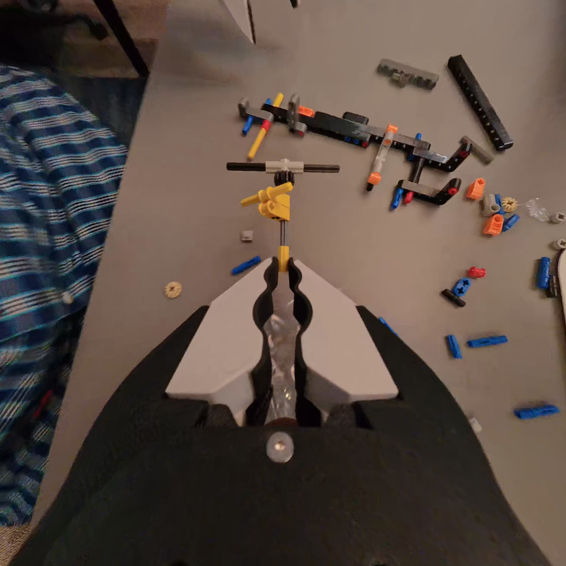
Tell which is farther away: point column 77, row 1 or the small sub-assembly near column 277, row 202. point column 77, row 1
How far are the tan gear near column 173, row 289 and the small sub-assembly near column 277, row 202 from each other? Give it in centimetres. 10.9 centimetres
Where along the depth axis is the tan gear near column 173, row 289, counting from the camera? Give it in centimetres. 18.6 centimetres
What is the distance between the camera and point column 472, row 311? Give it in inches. 6.9 inches
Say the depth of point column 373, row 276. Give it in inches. 7.2 inches
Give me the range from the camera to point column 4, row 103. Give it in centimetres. 20.3 centimetres
